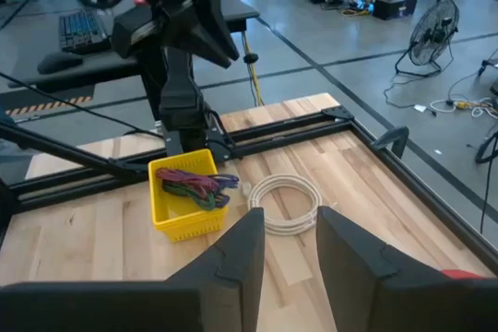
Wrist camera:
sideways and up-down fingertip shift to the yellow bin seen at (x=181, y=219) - 5.3 in left; 6.8 in down
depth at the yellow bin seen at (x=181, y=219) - 17.6 in
